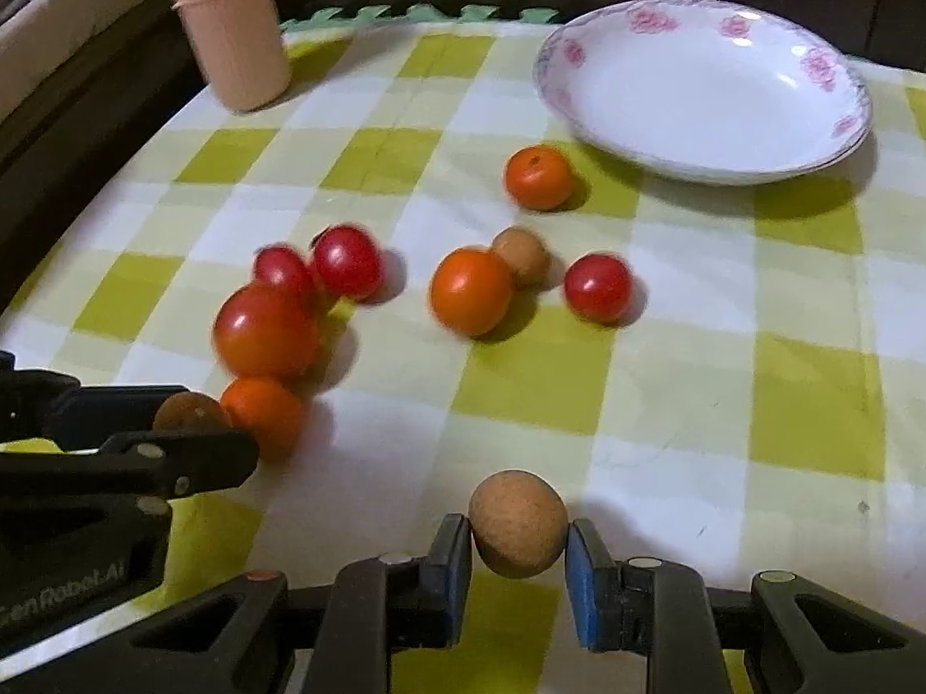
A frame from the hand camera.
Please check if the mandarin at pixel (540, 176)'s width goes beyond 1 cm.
Yes
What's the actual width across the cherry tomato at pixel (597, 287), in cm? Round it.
3 cm
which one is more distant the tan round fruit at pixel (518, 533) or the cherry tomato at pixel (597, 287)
The cherry tomato
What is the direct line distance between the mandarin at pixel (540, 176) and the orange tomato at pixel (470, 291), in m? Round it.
0.08 m
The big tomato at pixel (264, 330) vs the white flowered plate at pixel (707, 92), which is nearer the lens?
The big tomato
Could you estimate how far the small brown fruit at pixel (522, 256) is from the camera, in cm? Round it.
25 cm
